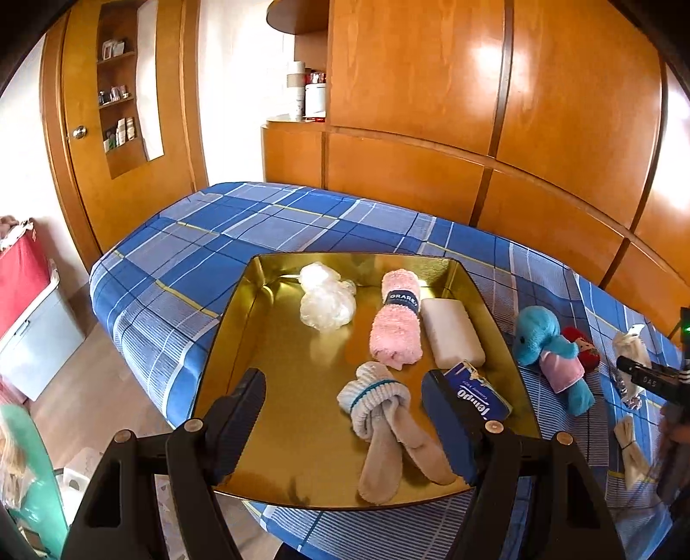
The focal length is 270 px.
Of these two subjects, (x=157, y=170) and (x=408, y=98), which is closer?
(x=408, y=98)

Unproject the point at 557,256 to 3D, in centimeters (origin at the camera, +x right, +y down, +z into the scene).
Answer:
(48.0, -9.9, 44.3)

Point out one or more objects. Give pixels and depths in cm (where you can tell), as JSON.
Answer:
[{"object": "blue tissue pack", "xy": [477, 396]}, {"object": "rolled pink towel", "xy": [397, 321], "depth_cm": 24.8}, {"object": "blue plaid bedspread", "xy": [207, 241], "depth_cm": 43.1}, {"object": "pale rectangular sponge", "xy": [451, 332], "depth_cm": 27.0}, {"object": "shallow gold tray", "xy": [268, 345], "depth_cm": 27.6}]

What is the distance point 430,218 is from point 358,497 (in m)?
0.500

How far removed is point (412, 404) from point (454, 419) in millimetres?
163

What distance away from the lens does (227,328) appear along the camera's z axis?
24.3 cm

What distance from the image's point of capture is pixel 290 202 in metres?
0.557

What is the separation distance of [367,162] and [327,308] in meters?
0.442

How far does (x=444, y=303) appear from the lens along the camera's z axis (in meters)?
0.305

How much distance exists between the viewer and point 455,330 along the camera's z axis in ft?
0.895

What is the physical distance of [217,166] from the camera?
1.427 m

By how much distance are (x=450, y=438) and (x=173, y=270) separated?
437 millimetres

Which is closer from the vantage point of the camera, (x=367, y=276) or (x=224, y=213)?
(x=367, y=276)

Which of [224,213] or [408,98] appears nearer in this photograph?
[408,98]

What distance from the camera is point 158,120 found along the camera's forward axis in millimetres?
992

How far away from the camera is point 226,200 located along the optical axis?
58.1 centimetres

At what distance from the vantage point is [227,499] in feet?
1.693

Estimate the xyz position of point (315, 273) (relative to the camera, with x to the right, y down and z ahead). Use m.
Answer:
(-0.031, -0.031, 0.296)
